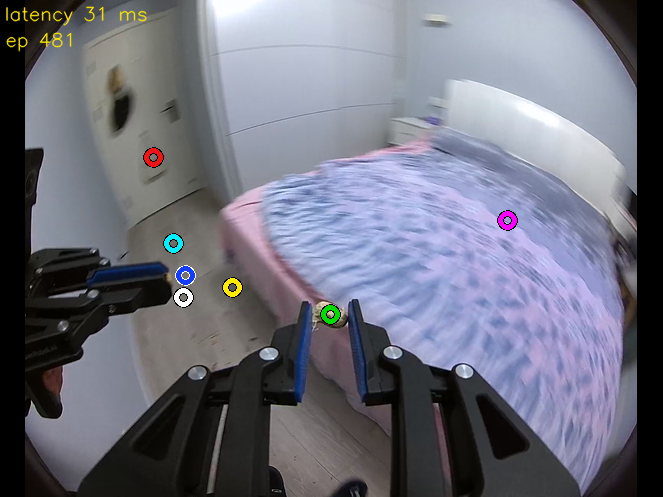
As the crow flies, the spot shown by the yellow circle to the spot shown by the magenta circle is 54.5in.
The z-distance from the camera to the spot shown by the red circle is 60.8in.
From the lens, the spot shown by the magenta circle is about 30.7in away.
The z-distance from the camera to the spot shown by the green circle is 4.9in.
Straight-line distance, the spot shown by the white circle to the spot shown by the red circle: 56.4in.
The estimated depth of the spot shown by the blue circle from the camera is 48.0in.
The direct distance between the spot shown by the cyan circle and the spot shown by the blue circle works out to 16.3in.
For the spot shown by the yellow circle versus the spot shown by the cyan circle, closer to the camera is the spot shown by the yellow circle.
